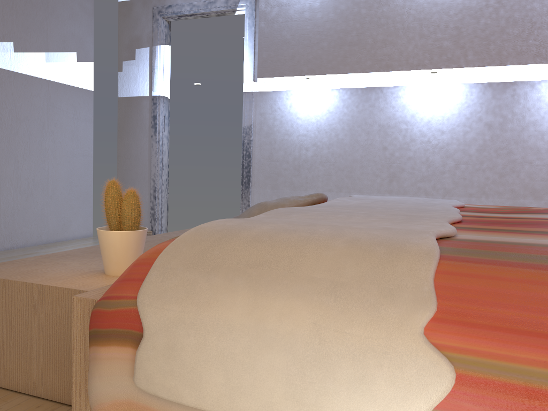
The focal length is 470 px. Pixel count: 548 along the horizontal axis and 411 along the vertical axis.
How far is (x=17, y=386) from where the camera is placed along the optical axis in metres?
1.28

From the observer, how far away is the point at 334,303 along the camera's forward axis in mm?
711

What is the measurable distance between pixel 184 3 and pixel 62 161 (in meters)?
1.75

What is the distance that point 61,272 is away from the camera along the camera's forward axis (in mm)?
1383

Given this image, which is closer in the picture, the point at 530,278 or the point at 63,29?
the point at 530,278

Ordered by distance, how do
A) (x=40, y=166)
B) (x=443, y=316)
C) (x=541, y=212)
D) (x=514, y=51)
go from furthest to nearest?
1. (x=40, y=166)
2. (x=514, y=51)
3. (x=541, y=212)
4. (x=443, y=316)

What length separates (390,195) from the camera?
12.1 feet

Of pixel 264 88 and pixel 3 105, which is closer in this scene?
pixel 3 105

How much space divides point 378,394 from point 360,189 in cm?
319

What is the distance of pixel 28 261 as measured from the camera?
60.1 inches

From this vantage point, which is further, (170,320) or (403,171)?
(403,171)

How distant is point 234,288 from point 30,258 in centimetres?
111

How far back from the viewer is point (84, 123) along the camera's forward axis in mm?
4163

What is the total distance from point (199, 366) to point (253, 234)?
0.81ft

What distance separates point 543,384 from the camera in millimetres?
592

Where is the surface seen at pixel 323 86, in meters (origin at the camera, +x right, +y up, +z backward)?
(0.40, 0.96, -3.83)

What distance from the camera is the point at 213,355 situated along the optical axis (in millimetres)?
737

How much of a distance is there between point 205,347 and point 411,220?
590 millimetres

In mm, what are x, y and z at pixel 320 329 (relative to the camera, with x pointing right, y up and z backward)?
(68, -182, -697)

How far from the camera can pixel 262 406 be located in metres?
0.71

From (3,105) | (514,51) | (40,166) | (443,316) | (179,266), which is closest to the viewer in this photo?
(443,316)

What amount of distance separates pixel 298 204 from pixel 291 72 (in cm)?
206

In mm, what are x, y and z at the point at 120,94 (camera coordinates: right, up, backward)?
(-1469, 1064, -4547)
